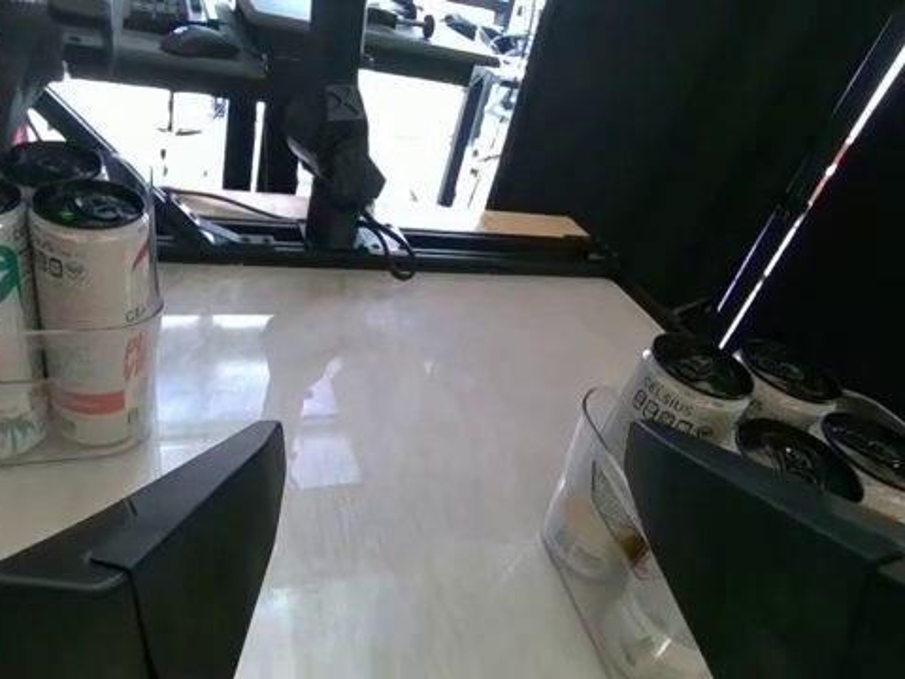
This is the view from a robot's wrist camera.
Q1. I'm trying to figure out the layout here. Is the soda can @ (x=40, y=163) on the left or the right of the white can @ (x=904, y=480) in the photo?
a) left
b) right
A1. a

Q2. Picture-wise, does getting the soda can @ (x=40, y=163) to the white can @ (x=904, y=480) require moving it down or up?
a) up
b) down
A2. b

